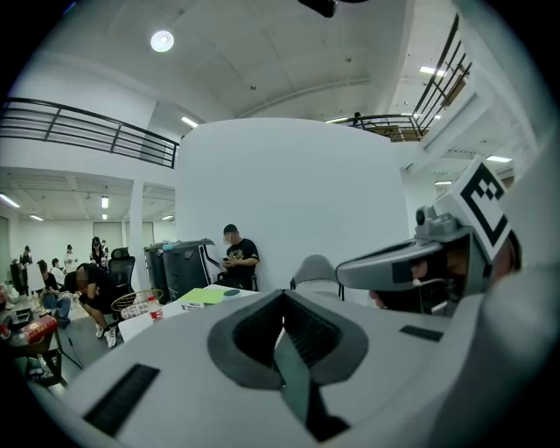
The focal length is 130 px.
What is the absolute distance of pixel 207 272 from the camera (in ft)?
5.13

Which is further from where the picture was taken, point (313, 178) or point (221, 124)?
point (221, 124)

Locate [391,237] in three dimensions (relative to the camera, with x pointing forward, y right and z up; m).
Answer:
(1.140, 1.168, -0.136)

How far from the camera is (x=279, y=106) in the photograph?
444.1 centimetres

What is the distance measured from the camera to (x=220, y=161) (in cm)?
200.6

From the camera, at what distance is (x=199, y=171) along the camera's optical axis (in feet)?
7.29

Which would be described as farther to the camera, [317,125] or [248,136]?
[248,136]

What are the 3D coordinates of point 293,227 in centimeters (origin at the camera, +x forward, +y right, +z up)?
(153.1, 15.6, -3.9)

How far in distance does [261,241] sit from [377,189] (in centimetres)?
149.3

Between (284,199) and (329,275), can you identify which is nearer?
(329,275)

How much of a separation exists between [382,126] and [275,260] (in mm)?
4125

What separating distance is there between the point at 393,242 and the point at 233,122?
9.804 feet

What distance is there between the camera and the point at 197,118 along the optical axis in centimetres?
326.5

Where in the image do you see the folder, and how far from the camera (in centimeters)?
(206,297), 60.8 centimeters

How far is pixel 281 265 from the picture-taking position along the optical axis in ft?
5.21

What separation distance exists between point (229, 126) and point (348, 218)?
244.9 cm

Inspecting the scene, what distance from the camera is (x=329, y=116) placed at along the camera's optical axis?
494.4cm

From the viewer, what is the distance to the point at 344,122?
2929 mm
